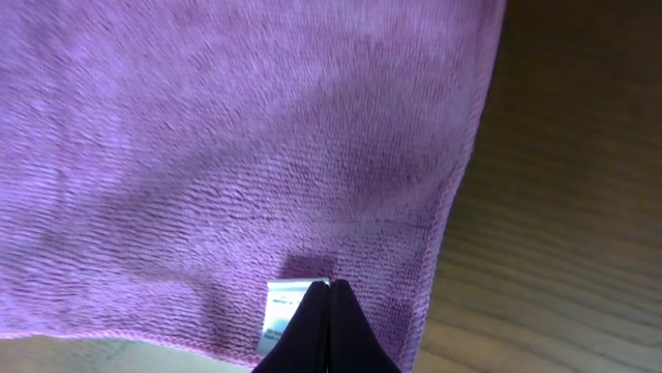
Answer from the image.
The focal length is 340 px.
The spot at (344,298) or the spot at (352,276): which one is nearer the camera?

The spot at (344,298).

What's the z-distance of the spot at (641,137) from the camera?

0.116 metres.

I'm wondering how far the spot at (28,39) is from the spot at (475,275).

0.181 metres.

